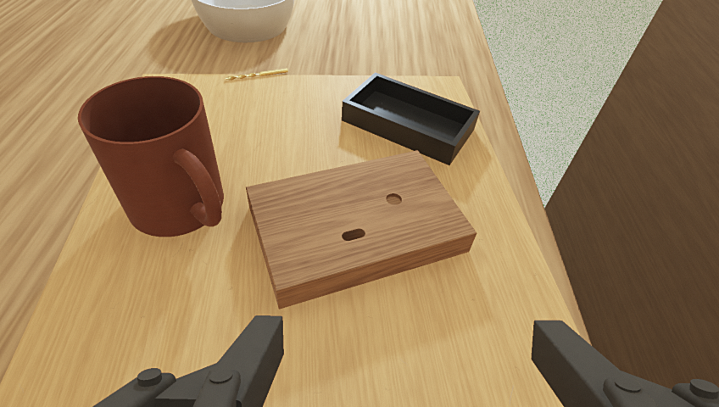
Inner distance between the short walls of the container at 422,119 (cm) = 10
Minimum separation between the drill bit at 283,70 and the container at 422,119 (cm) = 9
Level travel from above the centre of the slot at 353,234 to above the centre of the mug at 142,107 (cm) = 14
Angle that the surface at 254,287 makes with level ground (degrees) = 0
